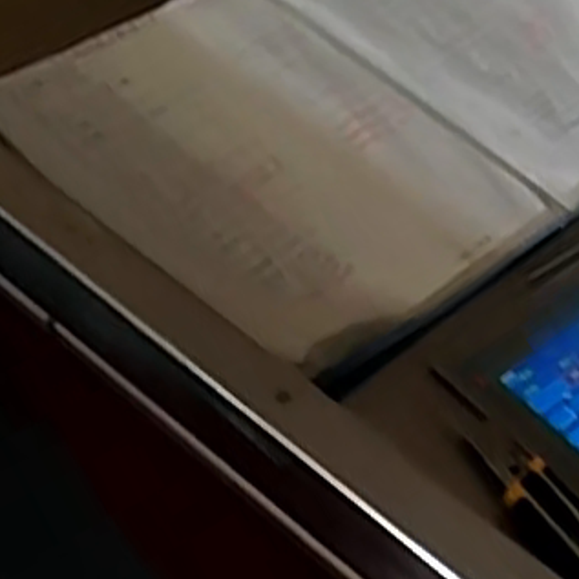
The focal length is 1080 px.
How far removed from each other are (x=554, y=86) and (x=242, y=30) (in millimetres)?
209

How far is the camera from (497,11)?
2.415 feet

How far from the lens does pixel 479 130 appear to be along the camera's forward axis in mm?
673

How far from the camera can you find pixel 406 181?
64.7cm

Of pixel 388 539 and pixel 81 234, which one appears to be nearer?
pixel 388 539

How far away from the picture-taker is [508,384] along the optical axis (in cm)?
56.2

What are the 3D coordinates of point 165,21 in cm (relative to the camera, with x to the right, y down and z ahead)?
(-8.2, -17.9, 73.9)

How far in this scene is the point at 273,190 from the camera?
63.9 cm

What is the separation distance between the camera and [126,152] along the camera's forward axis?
2.169ft

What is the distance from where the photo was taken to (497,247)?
2.027ft

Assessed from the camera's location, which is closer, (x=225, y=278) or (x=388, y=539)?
(x=388, y=539)

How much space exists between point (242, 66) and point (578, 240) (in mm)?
244

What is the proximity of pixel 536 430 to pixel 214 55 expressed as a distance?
33.5 cm

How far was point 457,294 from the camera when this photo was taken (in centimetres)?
60.2

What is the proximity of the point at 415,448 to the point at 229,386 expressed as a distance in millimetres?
127

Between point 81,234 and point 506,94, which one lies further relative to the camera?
point 506,94

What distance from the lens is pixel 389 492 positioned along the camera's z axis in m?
0.417

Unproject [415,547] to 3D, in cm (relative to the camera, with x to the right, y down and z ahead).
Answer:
(4.8, 9.8, 40.7)

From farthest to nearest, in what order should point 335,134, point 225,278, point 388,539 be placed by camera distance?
1. point 335,134
2. point 225,278
3. point 388,539

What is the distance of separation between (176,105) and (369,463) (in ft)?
1.116

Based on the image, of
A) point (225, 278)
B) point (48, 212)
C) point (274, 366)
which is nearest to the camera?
point (274, 366)

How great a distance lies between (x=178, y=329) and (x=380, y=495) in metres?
0.119

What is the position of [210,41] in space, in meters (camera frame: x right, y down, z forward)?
(-0.051, -0.163, 0.726)
